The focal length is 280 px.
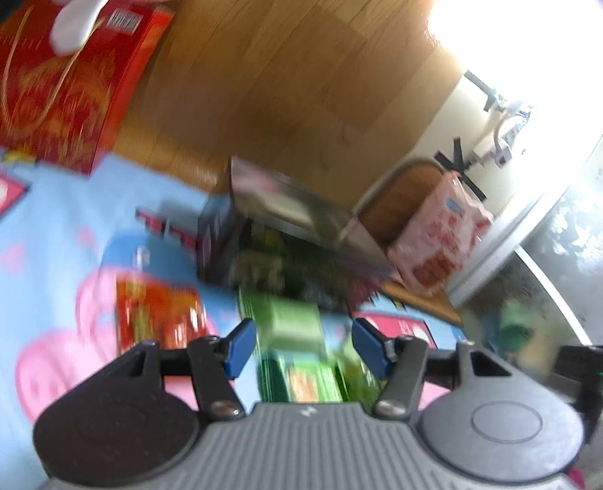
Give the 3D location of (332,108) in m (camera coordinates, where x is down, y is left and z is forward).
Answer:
(-0.219, -0.036, 0.368)

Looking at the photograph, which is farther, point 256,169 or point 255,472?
point 256,169

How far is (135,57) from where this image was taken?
7.19 inches

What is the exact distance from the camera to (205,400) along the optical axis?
6.1 centimetres

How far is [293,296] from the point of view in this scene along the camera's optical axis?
0.946ft

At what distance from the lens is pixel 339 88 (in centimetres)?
34.6

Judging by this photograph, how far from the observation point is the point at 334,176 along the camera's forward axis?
0.46 meters

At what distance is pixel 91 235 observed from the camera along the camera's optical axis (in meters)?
0.19

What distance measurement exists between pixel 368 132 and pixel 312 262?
0.26 metres

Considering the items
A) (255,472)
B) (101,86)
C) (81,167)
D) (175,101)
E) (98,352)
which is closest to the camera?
(255,472)

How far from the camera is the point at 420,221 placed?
481 millimetres

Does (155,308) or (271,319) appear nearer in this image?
(155,308)

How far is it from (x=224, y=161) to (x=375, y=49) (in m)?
0.28

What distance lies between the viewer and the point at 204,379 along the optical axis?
0.07 metres

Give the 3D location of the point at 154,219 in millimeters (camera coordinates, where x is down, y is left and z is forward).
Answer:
(-42, 163, 263)

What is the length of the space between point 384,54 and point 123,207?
39.2cm

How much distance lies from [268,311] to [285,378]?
0.07m
